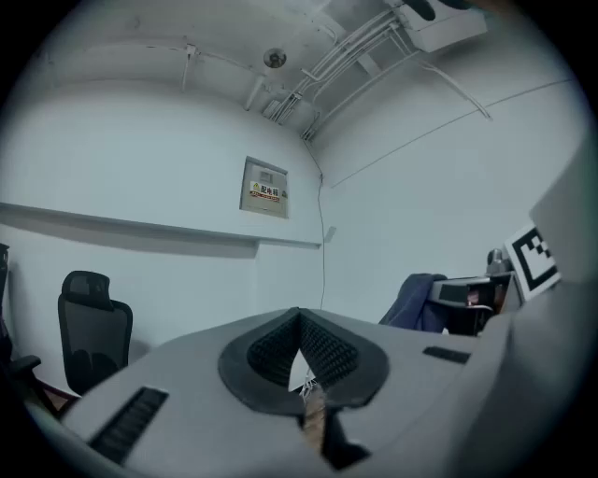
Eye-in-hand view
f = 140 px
(1) What distance separates the point at (219, 133) from the camera? Answer in cm.
Solution: 102.4 centimeters
(2) Estimate the distance from the camera to the point at (310, 149). Answer in cm.
Solution: 182.0 centimeters
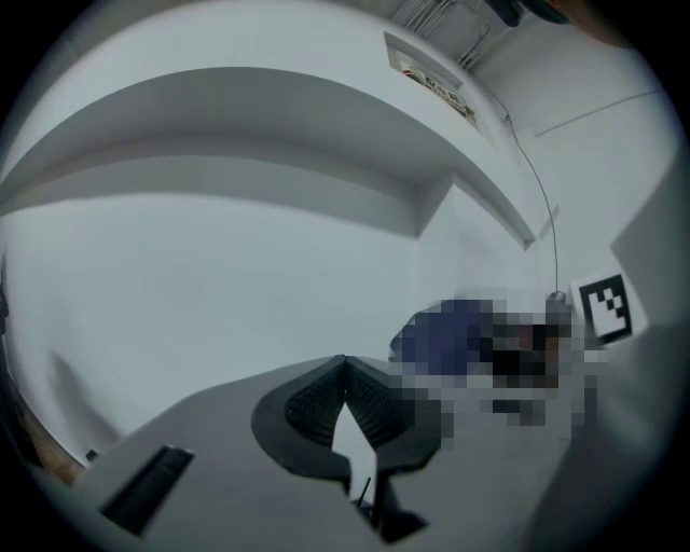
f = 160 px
(3) What distance separates the point at (446, 236) from the camera? Answer in cm.
Solution: 31.5 centimeters
(4) Estimate the distance from the camera to the point at (277, 199). Answer in cm.
Solution: 28.3 centimeters
